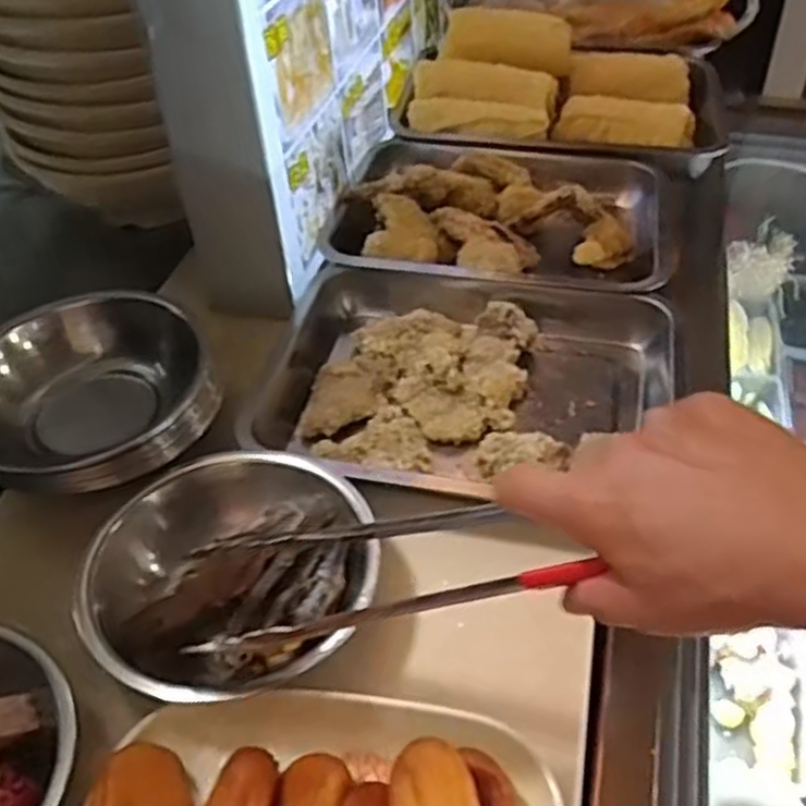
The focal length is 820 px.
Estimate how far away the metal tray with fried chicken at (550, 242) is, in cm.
73.8
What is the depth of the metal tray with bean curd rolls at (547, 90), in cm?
86.1
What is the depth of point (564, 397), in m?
0.58
